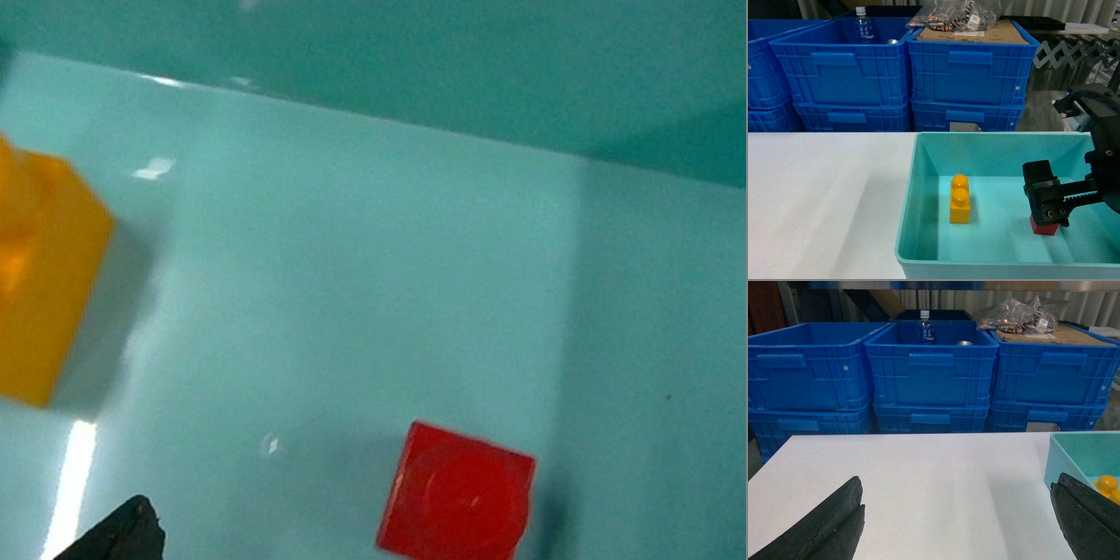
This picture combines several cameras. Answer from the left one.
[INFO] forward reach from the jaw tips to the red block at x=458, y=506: 3.0 centimeters.
